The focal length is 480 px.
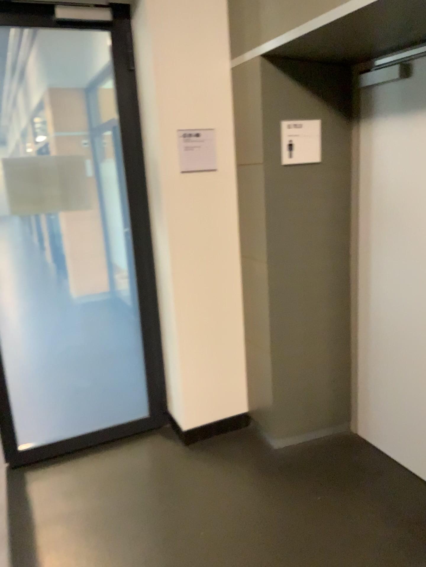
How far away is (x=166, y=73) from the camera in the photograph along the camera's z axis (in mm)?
2439

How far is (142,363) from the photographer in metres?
2.91

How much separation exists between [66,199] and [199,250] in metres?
0.78

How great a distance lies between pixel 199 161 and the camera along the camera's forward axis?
2562 millimetres

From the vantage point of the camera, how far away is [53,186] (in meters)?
2.56

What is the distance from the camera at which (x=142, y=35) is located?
8.28ft

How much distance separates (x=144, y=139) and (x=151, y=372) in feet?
4.56

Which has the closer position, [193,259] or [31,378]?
[193,259]

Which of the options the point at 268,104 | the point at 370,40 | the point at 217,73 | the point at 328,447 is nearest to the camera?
the point at 370,40

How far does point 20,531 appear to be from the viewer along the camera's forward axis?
7.23 feet

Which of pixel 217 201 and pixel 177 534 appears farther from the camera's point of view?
pixel 217 201

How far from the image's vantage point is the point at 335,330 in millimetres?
2695

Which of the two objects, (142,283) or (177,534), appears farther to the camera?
(142,283)

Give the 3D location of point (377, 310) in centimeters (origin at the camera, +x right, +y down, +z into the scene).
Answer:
(87, 17, 251)

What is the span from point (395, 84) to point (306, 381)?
5.22ft

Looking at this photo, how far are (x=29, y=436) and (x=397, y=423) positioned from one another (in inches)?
87.8

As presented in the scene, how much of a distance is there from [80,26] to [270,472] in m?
2.53

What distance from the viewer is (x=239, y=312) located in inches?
111

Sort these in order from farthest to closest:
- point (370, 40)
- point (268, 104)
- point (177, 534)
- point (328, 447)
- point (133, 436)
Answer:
1. point (133, 436)
2. point (328, 447)
3. point (268, 104)
4. point (177, 534)
5. point (370, 40)

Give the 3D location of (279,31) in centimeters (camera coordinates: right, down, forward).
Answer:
(29, -105, 203)

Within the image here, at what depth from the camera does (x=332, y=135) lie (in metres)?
2.45

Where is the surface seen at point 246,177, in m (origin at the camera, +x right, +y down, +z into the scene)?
(0.19, -0.55, 2.62)

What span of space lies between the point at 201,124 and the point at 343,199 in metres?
0.86
